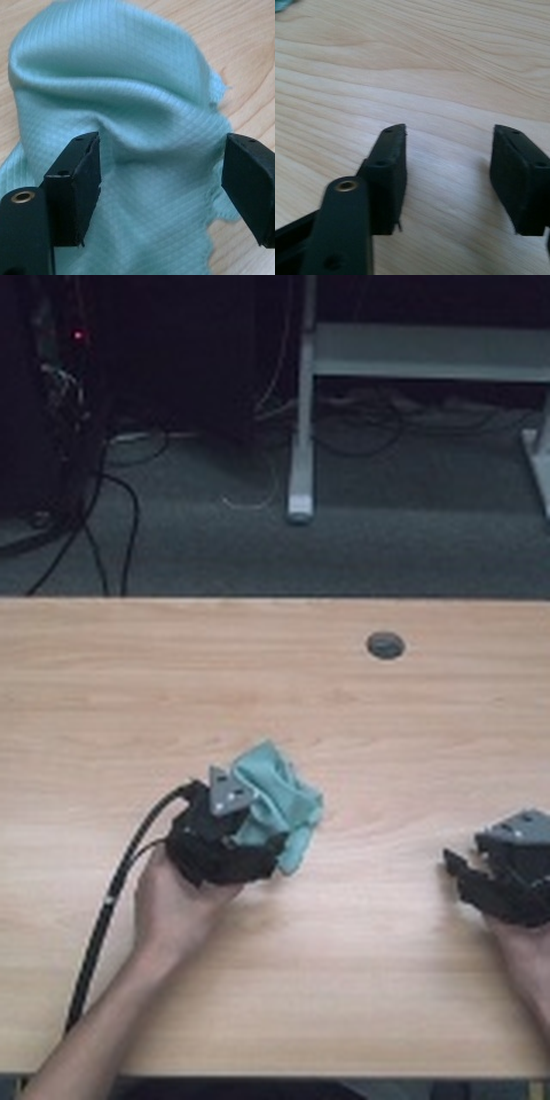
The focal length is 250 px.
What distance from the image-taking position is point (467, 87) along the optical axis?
0.133 m

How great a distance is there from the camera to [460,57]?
0.475ft

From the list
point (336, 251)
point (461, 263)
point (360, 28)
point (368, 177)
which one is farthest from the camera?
point (360, 28)

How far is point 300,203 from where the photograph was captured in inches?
4.19

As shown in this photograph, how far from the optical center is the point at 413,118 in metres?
0.125

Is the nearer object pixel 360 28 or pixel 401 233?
pixel 401 233

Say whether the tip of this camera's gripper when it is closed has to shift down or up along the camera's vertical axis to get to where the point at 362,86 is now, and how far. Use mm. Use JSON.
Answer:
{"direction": "up", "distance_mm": 34}

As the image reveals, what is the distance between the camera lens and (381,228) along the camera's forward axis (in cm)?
7.5

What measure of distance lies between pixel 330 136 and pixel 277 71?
2.26 inches

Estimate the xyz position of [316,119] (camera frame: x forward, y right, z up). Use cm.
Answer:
(12.8, -4.7, 0.9)

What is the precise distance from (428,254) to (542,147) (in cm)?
7.0

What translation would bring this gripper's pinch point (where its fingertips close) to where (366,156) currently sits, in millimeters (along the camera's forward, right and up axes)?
(4, -37, -2)

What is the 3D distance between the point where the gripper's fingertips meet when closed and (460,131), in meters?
0.014

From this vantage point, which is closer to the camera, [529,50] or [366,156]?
[366,156]

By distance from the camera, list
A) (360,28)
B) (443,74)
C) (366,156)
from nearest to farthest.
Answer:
(366,156) < (443,74) < (360,28)

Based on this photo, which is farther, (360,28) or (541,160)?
(360,28)

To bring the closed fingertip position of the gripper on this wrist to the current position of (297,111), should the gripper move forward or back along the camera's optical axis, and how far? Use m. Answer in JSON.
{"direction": "forward", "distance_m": 0.019}

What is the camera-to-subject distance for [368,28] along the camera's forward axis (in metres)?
0.162

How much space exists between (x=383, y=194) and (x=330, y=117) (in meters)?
0.070

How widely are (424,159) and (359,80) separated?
0.060 metres

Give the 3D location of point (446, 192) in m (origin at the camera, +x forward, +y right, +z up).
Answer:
(0.105, 0.015, -0.023)

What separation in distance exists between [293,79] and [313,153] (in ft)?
0.166

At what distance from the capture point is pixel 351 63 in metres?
0.146

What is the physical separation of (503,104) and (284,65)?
0.410 feet

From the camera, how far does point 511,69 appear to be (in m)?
0.139

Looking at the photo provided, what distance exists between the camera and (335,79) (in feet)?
0.462

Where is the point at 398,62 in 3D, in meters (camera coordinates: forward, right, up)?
(0.145, -0.008, 0.043)
